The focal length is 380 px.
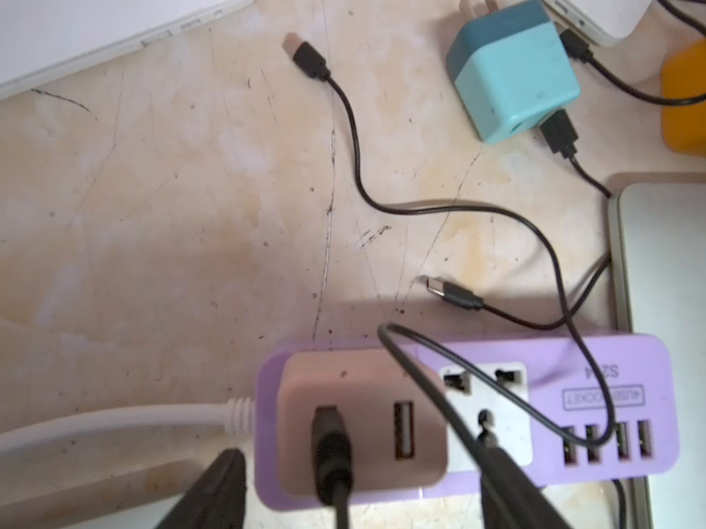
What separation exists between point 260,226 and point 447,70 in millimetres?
110

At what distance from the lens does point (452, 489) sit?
13.4 centimetres

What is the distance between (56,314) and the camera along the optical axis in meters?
0.15

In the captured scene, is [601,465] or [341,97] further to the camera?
[341,97]

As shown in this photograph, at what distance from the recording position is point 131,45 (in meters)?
0.15

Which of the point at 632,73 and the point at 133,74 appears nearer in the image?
the point at 133,74

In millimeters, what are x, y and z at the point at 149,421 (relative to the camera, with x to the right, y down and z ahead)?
(-78, 56, 150)

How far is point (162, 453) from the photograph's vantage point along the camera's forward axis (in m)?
0.15

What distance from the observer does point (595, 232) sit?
0.595ft

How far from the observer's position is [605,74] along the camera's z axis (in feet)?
0.58

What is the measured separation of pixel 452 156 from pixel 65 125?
16.4 centimetres

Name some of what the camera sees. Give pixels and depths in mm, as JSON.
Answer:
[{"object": "pink charger", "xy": [361, 430], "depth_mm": 87}]

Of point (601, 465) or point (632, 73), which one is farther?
point (632, 73)

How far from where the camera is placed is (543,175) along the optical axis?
0.18 meters

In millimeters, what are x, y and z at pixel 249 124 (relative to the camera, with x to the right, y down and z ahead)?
(-45, -57, 165)

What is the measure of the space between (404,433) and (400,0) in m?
0.18

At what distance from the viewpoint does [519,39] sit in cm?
15.4

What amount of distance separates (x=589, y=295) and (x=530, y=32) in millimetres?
112
